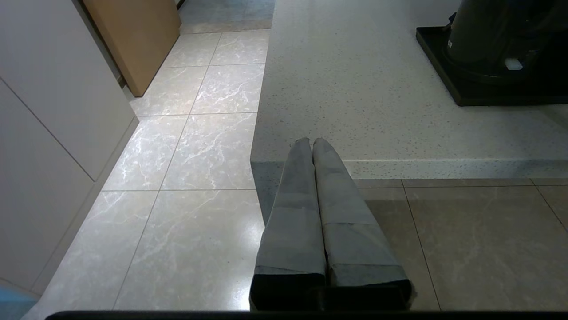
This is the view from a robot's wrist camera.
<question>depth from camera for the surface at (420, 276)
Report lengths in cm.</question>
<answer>115.0 cm</answer>
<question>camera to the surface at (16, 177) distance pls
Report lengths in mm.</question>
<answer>1065 mm</answer>
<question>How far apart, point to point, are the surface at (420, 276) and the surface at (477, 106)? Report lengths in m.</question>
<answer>0.915 m</answer>
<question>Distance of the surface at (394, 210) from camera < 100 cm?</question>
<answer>no</answer>
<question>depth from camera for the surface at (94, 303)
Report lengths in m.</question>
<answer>1.139 m</answer>
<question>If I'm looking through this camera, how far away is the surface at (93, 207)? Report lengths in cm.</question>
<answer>144.4 cm</answer>
